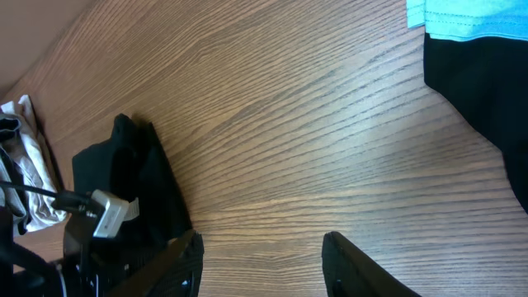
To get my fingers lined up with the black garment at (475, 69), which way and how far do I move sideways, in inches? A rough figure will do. right 6 in
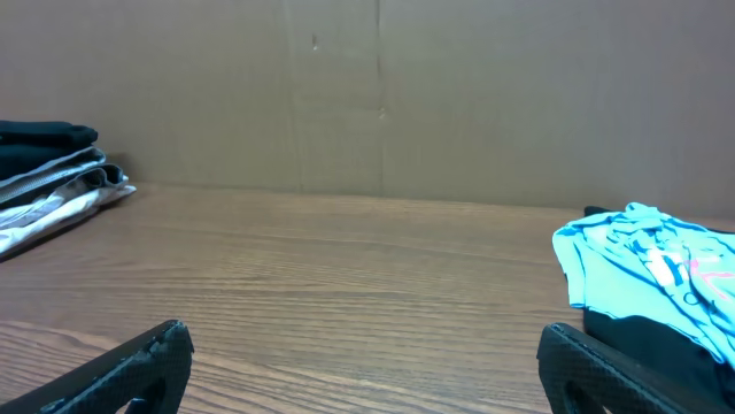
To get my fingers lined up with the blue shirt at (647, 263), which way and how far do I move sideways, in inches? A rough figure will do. right 12 in
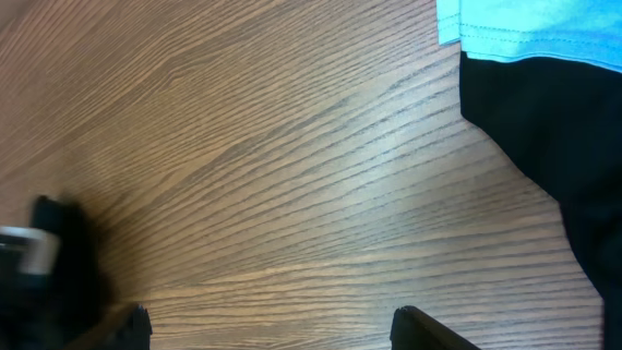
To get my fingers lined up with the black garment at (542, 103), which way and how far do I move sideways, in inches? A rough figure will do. right 6 in
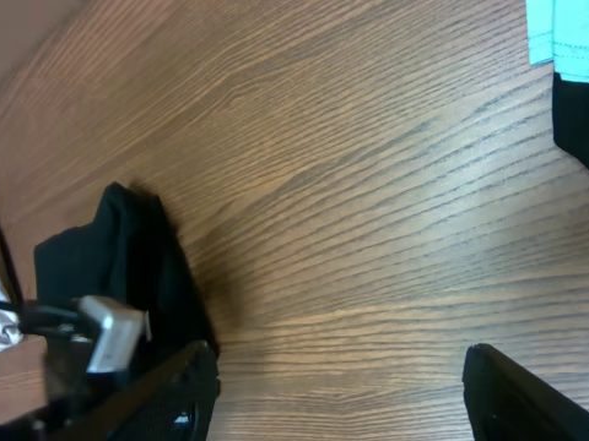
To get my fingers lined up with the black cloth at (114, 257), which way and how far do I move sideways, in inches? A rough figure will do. left 9 in
